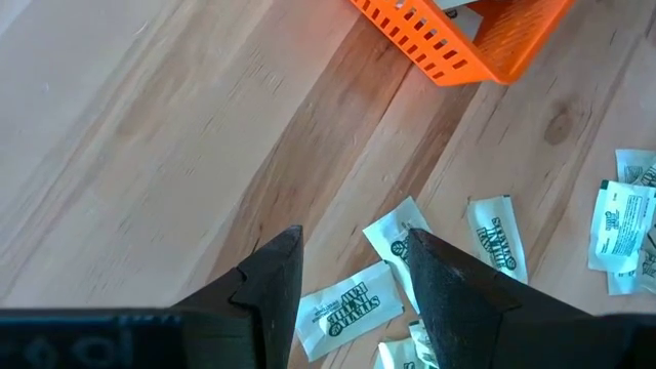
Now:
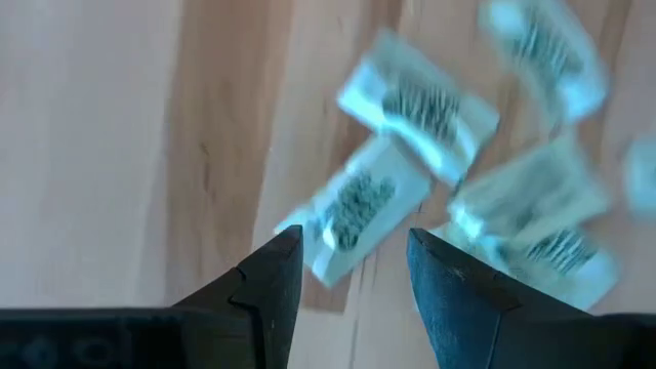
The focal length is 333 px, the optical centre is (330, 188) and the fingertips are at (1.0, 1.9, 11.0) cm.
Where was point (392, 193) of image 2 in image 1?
[376, 306]
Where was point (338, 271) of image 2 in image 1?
[321, 351]
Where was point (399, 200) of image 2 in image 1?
[378, 313]
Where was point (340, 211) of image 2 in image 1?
[338, 309]
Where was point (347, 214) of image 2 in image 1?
[342, 312]
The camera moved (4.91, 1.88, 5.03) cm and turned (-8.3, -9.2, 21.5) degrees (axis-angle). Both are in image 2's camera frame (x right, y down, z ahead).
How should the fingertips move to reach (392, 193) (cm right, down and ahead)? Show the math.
Match in image 1: (376, 306)
Lens distortion: small
Corrected for the turn = (376, 306) rotated by (8.3, 9.2, -21.5) degrees = (461, 224)
Shift in x = 461 − 392 = 69 px
Pixels from centre = 461 − 330 = 131 px
Depth = (focal length × move right − pixels from centre × move ahead) ÷ shift = (333 × 4.91 − 131 × 5.03) ÷ 69 = (1635.03 − 658.93) ÷ 69 = 976.1 ÷ 69 = 14.1 cm
Right of the camera = (x − centre x) × depth ÷ focal length = (392 − 330) × 14.1 ÷ 333 = 2.6 cm
Down from the camera = (y − centre y) × depth ÷ focal length = (193 − 188) × 14.1 ÷ 333 = 0.2 cm
Offset = (right, down, depth) − fingertips = (2.6, 0.2, 14.1) − (1.0, 1.9, 11.0) = (1.6, -1.7, 3.1) cm
Between the fingers? no
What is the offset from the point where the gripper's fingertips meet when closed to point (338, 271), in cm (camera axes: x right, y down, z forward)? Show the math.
Match in image 1: (321, 351)
Lens distortion: small
Corrected for the turn = (321, 351) rotated by (8.3, 9.2, -21.5) degrees = (422, 281)
Shift in x = 422 − 338 = 84 px
Pixels from centre = 422 − 330 = 92 px
Depth = (focal length × move right − pixels from centre × move ahead) ÷ shift = (333 × 4.91 − 92 × 5.03) ÷ 84 = (1635.03 − 462.76) ÷ 84 = 1172.27 ÷ 84 = 14.0 cm
Right of the camera = (x − centre x) × depth ÷ focal length = (338 − 330) × 14.0 ÷ 333 = 0.3 cm
Down from the camera = (y − centre y) × depth ÷ focal length = (271 − 188) × 14.0 ÷ 333 = 3.5 cm
Offset = (right, down, depth) − fingertips = (0.3, 3.5, 14.0) − (1.0, 1.9, 11.0) = (-0.7, 1.6, 3.0) cm
Between the fingers? no
